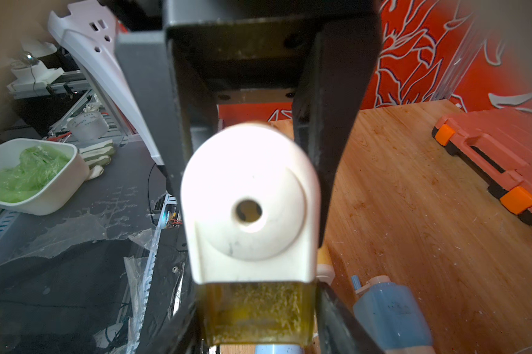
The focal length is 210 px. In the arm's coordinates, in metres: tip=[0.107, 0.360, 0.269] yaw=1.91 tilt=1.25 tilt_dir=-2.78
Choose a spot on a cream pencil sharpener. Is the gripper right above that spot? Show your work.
Cream pencil sharpener: at (249, 202)
Going straight down, the gripper lands at: (269, 350)
Offset right in the image ≈ 0.000 m
Offset up in the image ≈ 0.008 m
Image right, in the arm's axes = (cos(yaw), sin(yaw)) = (cos(1.91), sin(1.91)) = (-0.333, 0.943)
Image up, in the arm's axes = (-sin(yaw), cos(yaw)) = (-0.943, -0.333)
Move = offset right × image right + offset up × image up = 0.000 × (-0.333, 0.943) + 0.008 × (-0.943, -0.333) = (-0.008, -0.003) m
Goal = tip + move = (0.107, 0.360) + (-0.008, -0.003) = (0.099, 0.357) m
Length of the move = √((-0.008)² + (-0.003)²) = 0.009 m
Lined up (within 0.02 m)? 0.009 < 0.02, so yes
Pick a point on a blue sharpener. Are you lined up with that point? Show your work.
Blue sharpener: at (391, 316)
Going straight down, the gripper lands at: (269, 350)
Offset right in the image ≈ 0.139 m
Offset up in the image ≈ 0.030 m
Image right, in the arm's axes = (cos(yaw), sin(yaw)) = (cos(1.91), sin(1.91)) = (-0.333, 0.943)
Image up, in the arm's axes = (-sin(yaw), cos(yaw)) = (-0.943, -0.333)
Move = offset right × image right + offset up × image up = 0.139 × (-0.333, 0.943) + 0.030 × (-0.943, -0.333) = (-0.075, 0.121) m
Goal = tip + move = (0.107, 0.360) + (-0.075, 0.121) = (0.032, 0.481) m
Length of the move = √((-0.075)² + 0.121²) = 0.142 m
Lined up (within 0.02 m)? 0.142 ≥ 0.02, so no
